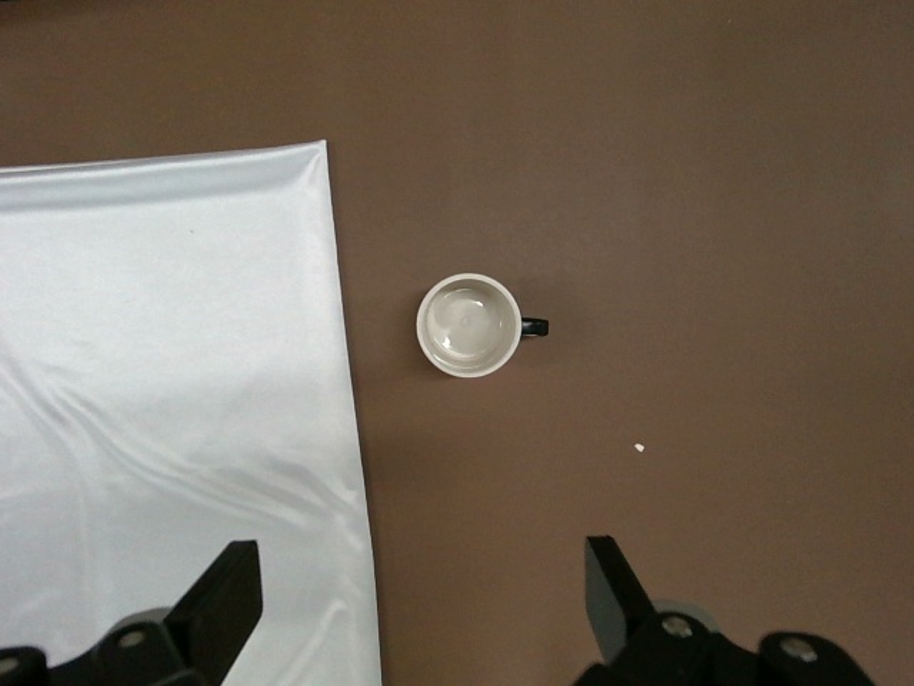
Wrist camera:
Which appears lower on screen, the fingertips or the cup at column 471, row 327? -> In the camera image, the fingertips appear lower than the cup at column 471, row 327.
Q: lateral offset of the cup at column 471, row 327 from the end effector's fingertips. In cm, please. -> 2.7 centimetres to the right, roughly.
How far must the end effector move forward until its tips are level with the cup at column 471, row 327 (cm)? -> It's 43.0 centimetres.
